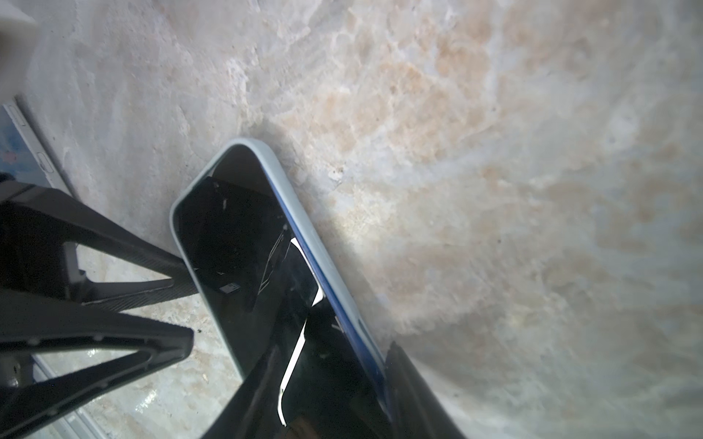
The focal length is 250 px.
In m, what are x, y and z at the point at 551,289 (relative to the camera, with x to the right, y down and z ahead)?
(0.071, 0.021, 0.080)

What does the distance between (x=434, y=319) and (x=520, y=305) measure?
0.029 m

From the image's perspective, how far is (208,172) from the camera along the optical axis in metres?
0.118

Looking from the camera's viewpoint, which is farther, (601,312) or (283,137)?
(283,137)

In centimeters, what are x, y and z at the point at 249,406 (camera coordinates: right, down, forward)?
(-2.2, 4.6, 6.6)

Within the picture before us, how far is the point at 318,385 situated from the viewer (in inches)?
4.28

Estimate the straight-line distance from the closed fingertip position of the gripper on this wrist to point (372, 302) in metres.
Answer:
0.027

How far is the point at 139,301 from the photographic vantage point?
0.133 m

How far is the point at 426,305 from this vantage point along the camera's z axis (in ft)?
0.315

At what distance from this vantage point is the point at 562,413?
84mm

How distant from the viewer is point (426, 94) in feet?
0.277

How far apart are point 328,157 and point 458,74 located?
0.052 metres

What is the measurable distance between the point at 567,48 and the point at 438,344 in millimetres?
98

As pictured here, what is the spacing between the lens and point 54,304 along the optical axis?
81 millimetres

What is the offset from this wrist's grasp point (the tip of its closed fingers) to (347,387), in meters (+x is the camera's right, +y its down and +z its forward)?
(0.007, 0.015, 0.009)

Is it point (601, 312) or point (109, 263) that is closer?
point (601, 312)

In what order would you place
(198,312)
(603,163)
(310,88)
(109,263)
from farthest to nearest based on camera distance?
1. (109,263)
2. (198,312)
3. (310,88)
4. (603,163)

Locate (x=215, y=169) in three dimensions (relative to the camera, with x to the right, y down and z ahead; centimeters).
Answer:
(-5.6, -2.3, 11.6)

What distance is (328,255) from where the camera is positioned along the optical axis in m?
0.105

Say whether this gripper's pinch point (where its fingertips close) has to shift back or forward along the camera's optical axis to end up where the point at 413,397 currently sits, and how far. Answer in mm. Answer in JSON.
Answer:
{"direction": "back", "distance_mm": 28}

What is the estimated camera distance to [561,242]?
3.02 inches

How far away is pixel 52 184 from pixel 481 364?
0.280 metres

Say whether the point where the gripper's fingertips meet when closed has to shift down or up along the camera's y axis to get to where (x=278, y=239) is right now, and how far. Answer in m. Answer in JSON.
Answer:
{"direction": "up", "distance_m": 0.042}

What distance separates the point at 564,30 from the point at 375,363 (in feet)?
0.374

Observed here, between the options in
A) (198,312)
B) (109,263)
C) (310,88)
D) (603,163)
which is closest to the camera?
(603,163)

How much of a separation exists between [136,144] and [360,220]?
0.142 metres

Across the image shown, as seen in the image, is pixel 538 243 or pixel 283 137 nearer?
pixel 538 243
